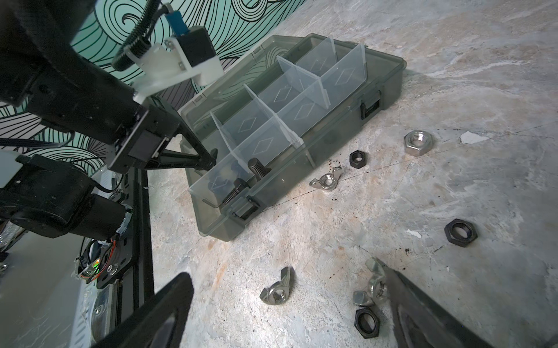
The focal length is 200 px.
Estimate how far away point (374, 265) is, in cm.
17.1
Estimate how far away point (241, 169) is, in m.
0.272
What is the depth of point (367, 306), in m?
0.159
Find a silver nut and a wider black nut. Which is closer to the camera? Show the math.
Silver nut: at (419, 140), depth ≈ 21.7 cm
Wider black nut: at (462, 241), depth ≈ 15.5 cm
Comparison: 15.5 < 21.7
Closer: wider black nut
